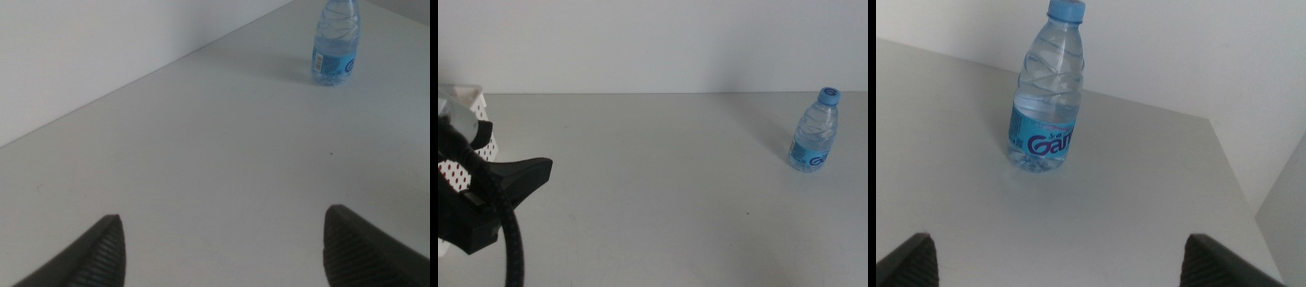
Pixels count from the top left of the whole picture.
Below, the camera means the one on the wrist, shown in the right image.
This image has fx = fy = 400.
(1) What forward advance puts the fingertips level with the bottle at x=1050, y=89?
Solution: 27.1 centimeters.
